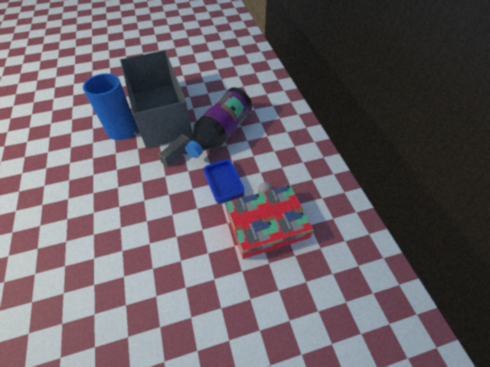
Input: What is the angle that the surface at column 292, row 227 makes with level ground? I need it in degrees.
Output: ~0 deg.
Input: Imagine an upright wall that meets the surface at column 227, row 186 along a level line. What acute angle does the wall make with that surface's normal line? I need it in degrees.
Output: ~0 deg.
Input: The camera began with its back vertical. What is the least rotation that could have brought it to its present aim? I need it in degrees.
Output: ~54 deg.
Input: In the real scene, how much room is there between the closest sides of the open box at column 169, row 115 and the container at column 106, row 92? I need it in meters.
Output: ~0.006 m.
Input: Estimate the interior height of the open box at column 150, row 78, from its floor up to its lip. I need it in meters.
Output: ~0.087 m.
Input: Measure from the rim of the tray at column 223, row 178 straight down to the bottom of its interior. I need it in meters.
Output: ~0.008 m.
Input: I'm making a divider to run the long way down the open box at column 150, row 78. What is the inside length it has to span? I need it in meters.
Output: ~0.178 m.
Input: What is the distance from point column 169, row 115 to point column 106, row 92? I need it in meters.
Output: ~0.111 m.
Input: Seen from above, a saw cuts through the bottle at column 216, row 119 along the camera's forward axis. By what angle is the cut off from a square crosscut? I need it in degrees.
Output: ~59 deg.
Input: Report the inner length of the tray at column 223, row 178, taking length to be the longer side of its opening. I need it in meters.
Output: ~0.072 m.
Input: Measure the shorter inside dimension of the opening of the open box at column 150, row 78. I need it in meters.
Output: ~0.093 m.
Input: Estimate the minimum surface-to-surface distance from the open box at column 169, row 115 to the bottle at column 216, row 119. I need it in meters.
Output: ~0.012 m.
